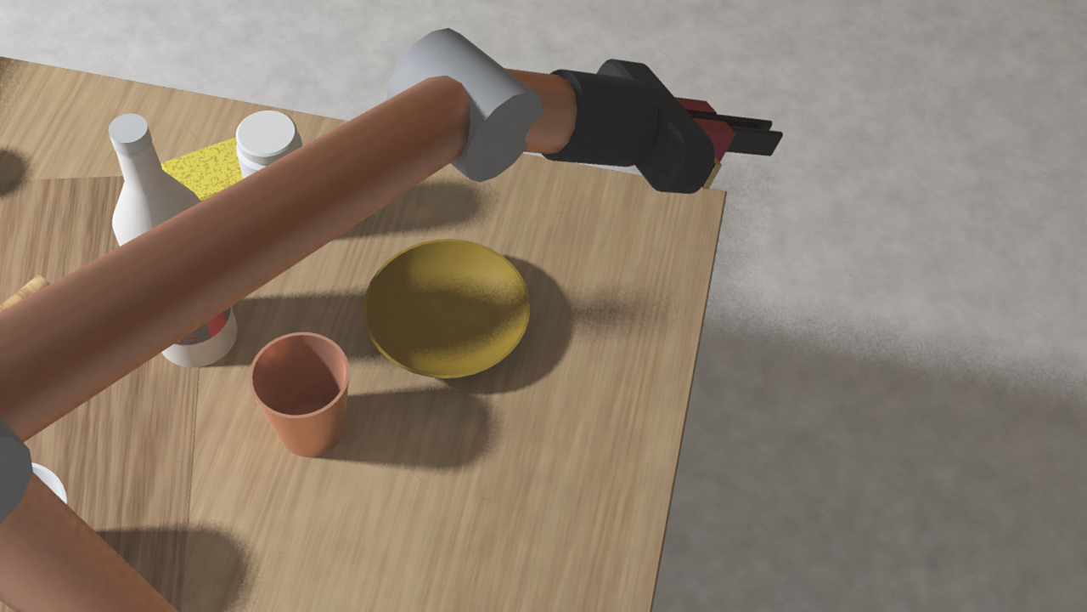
I want to know how far the cup near (x=302, y=389) is from point (x=357, y=237). Give it in feet.
Answer: 0.6
Does the cup near (x=302, y=389) appear deeper in the image than point (x=952, y=603)? Return a boolean.
Answer: False
what is distance between point (x=73, y=339) and the bowl near (x=447, y=308)
Give it in feet.
Answer: 2.5
Camera distance of point (x=213, y=461) (feet)?
Answer: 4.1
What's the depth to the bowl near (x=447, y=308) (feet)?
Answer: 4.4
How far are point (x=627, y=471) and point (x=461, y=325) from each other (feet)?
Answer: 0.7
